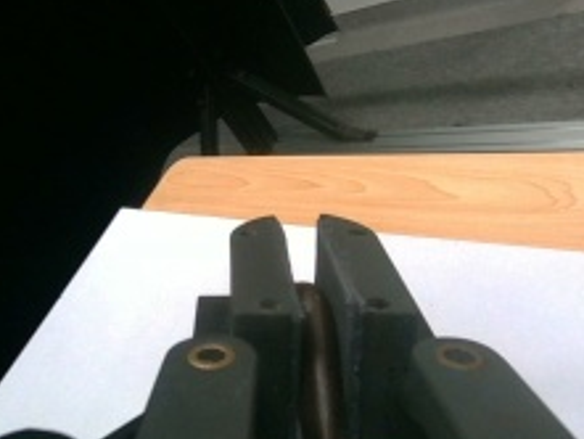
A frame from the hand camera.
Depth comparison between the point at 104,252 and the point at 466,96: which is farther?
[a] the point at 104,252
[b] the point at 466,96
b
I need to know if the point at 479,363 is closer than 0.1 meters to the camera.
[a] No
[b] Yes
b
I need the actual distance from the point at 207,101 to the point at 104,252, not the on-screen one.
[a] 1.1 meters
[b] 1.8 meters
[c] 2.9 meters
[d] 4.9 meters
a
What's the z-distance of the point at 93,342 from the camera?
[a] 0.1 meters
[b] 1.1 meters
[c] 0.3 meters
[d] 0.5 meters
d
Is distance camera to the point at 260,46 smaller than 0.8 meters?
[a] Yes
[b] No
b
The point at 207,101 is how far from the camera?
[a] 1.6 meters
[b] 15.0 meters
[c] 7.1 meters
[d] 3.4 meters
a
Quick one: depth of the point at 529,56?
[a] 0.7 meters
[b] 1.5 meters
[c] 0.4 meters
b
